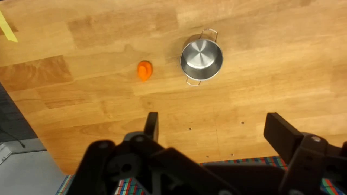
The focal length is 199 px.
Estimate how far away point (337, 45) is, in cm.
46.1
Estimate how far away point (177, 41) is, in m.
0.485
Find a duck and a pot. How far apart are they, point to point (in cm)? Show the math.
Duck: at (144, 70), depth ≈ 49.0 cm
Pot: at (200, 73), depth ≈ 48.9 cm
Gap across the image ≈ 13.9 cm
Depth gap = 49.0 − 48.9 = 0.1 cm
Total distance = √(gap across the image² + depth gap²) = √(13.9² + 0.1²) = 13.9 cm
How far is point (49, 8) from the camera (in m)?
0.468
